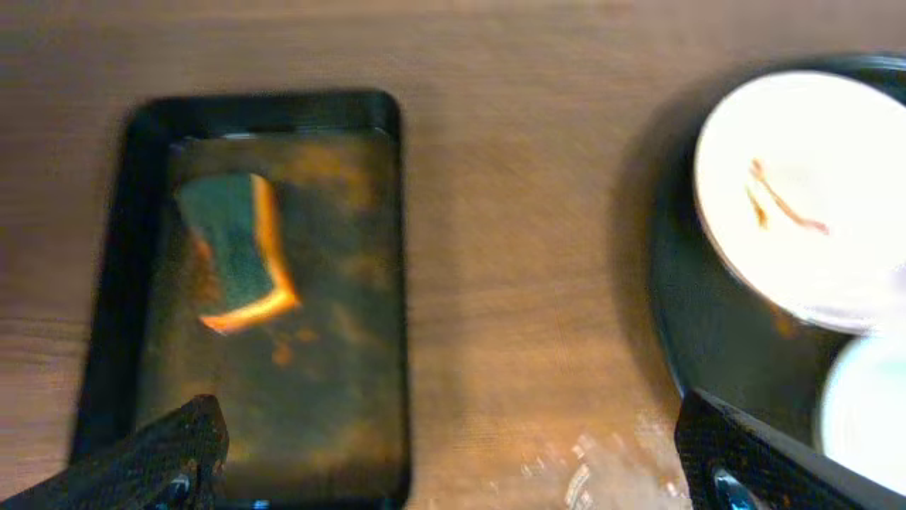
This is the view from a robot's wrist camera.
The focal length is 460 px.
The sponge seen at x=234, y=255: how far in front of the fingers, along the direction the hand points (millimetres)?
188 millimeters.
Sideways move to line up with the sponge seen at x=234, y=255, please. (in millimetres)
Left: 139 millimeters.
How far must the end effector move forward until its tips are level with the rectangular tray seen at x=397, y=284 (millimetres)?
202 millimeters.
Work out how far left or right the rectangular tray seen at x=397, y=284 is from the claw. (in millimetres)
Left: 39 millimeters.
